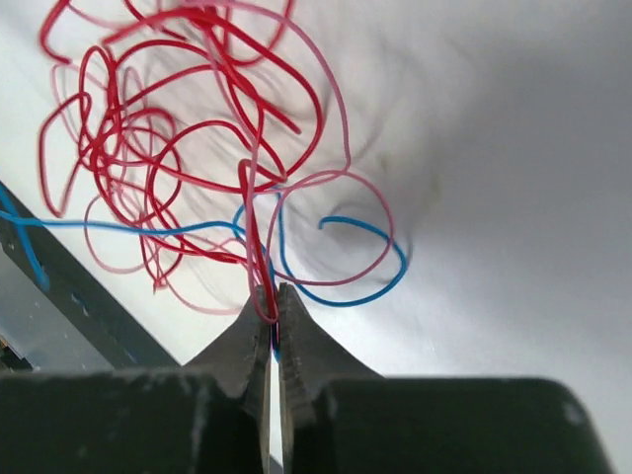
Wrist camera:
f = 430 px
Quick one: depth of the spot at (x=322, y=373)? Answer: It's roughly 74 mm from the lens.
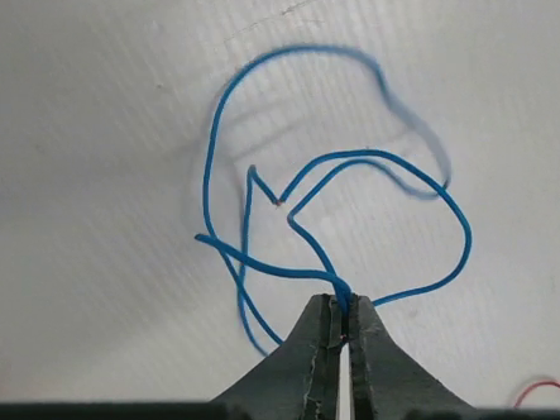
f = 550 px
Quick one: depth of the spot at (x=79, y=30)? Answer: It's roughly 179 mm from the lens.
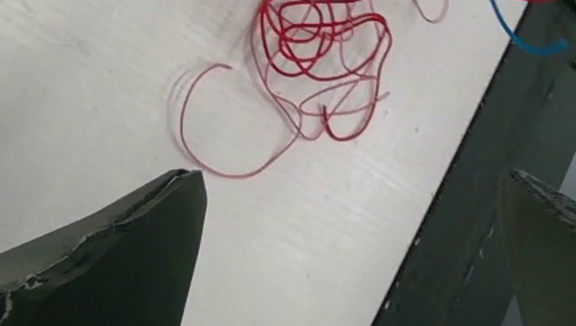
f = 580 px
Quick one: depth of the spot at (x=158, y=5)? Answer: It's roughly 255 mm from the lens.
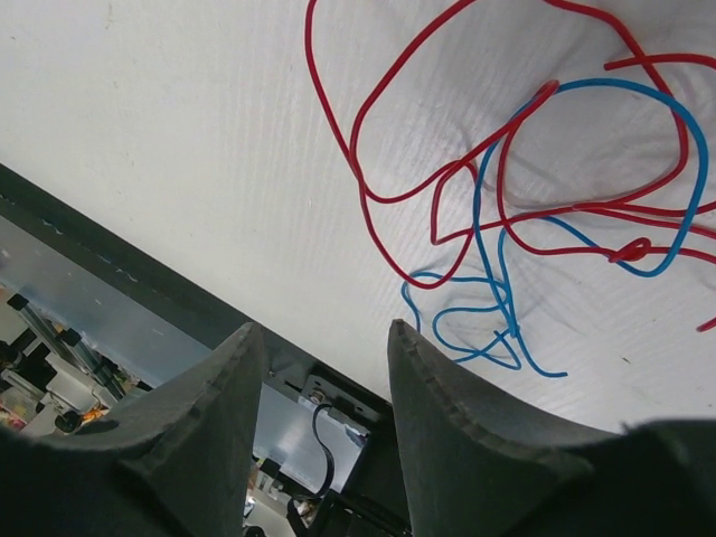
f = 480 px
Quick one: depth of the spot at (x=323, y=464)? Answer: It's roughly 649 mm from the lens.
